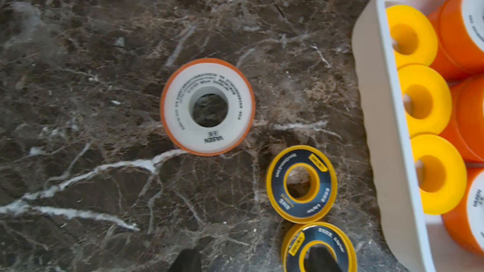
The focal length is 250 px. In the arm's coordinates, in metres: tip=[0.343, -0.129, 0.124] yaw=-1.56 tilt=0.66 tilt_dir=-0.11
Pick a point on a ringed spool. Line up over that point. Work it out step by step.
Ringed spool: pixel (324, 232)
Spot straight below the gripper: (240, 210)
Gap right in the image ≈ 0.065 m
Gap up in the image ≈ -0.015 m
Image right, in the arm's axes = (cos(yaw), sin(yaw)) = (cos(-1.56), sin(-1.56)) = (0.011, -1.000)
Image up, in the arm's axes = (-sin(yaw), cos(yaw)) = (1.000, 0.011)
Move = gap right * image right + gap up * image up = 0.065 * (0.011, -1.000) + (-0.015) * (1.000, 0.011) = (-0.014, -0.065) m
Target = tip + move = (0.343, -0.129) + (-0.014, -0.065) = (0.329, -0.194) m
Distance to move = sqrt((-0.014)^2 + (-0.065)^2) = 0.066 m
Lined up to begin with (within 0.02 m)? 0.066 >= 0.02, so no
